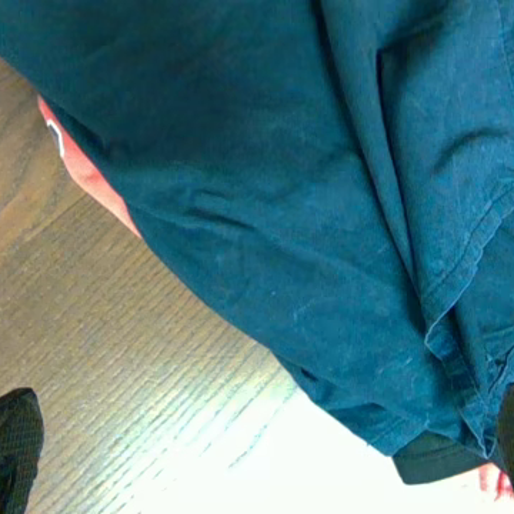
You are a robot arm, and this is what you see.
Operator: Operator check: the navy cloth garment near (x=366, y=156) left or right of TCP?
Robot: Right
Operator: Given the gripper's current pointing direction, how far ahead of the fingertips is the navy cloth garment near (x=366, y=156)?
Robot: Approx. 14.5 centimeters
Operator: vertical offset of the navy cloth garment near (x=366, y=156) from the tool axis in the gripper frame?
Robot: Up: 2.3 centimeters
